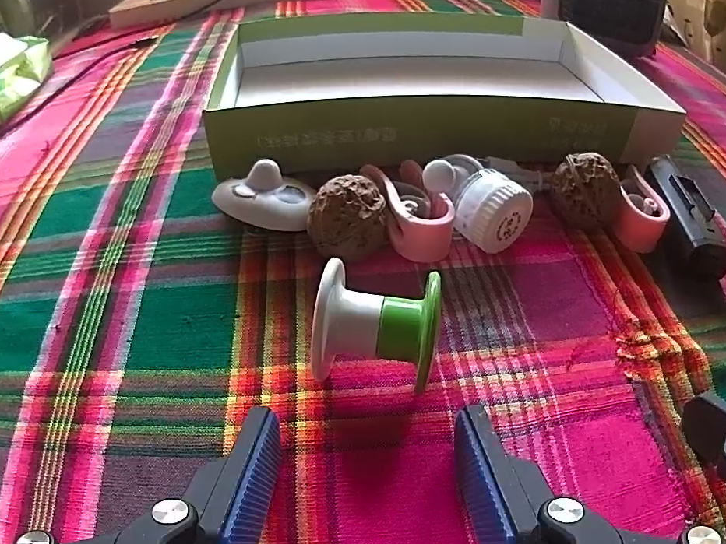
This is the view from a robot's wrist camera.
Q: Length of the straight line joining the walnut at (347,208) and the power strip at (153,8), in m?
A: Estimated: 0.470 meters.
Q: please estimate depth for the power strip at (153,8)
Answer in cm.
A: 43.2 centimeters from the camera.
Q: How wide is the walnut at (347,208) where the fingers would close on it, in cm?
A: That'd be about 2.6 centimeters.
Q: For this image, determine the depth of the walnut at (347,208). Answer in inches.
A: Its depth is about 6.1 inches.
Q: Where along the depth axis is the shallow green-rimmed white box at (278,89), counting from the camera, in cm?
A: The shallow green-rimmed white box at (278,89) sits about 26.9 centimeters away.
